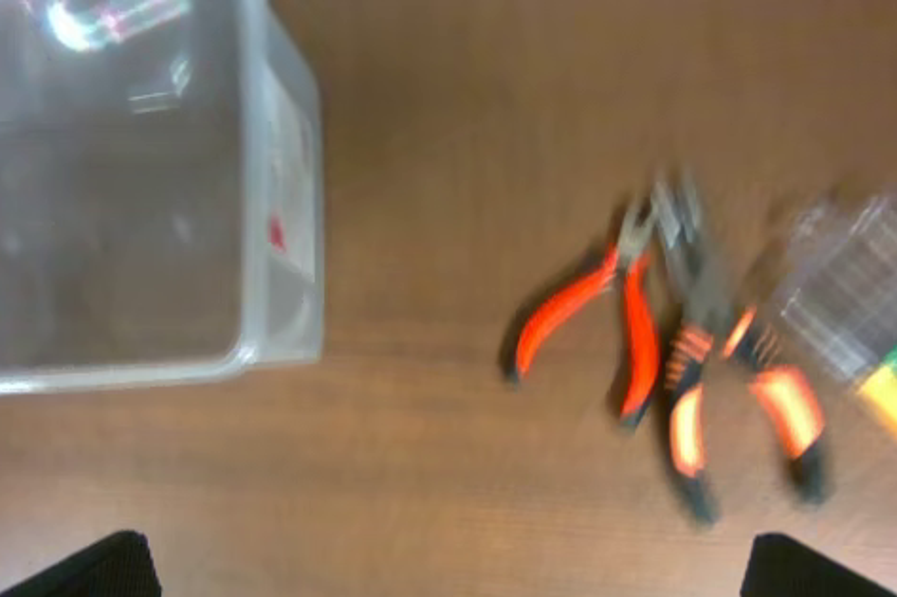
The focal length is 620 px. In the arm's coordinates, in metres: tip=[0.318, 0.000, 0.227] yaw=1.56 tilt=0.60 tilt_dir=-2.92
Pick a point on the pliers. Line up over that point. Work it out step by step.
Pliers: at (715, 321)
Going straight down, the gripper lands at: (518, 475)
Gap right in the image ≈ 0.101 m
Gap up in the image ≈ 0.079 m
Image right, in the arm's axes = (cos(yaw), sin(yaw)) = (cos(1.56), sin(1.56)) = (0.011, 1.000)
Image up, in the arm's axes = (-sin(yaw), cos(yaw)) = (-1.000, 0.011)
Move = gap right × image right + gap up × image up = 0.101 × (0.011, 1.000) + 0.079 × (-1.000, 0.011) = (-0.078, 0.102) m
Goal = tip + move = (0.318, 0.000) + (-0.078, 0.102) = (0.240, 0.102) m
Length of the move = √((-0.078)² + 0.102²) = 0.128 m
Lined up before the move (within 0.02 m)? 0.128 ≥ 0.02, so no
